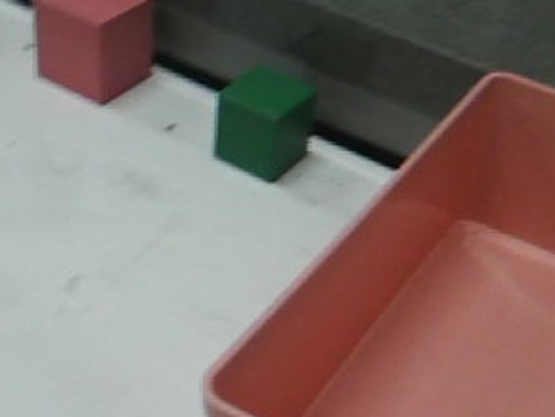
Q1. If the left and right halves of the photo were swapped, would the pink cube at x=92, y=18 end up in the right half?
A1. yes

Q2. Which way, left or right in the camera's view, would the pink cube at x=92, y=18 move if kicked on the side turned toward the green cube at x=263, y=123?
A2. left

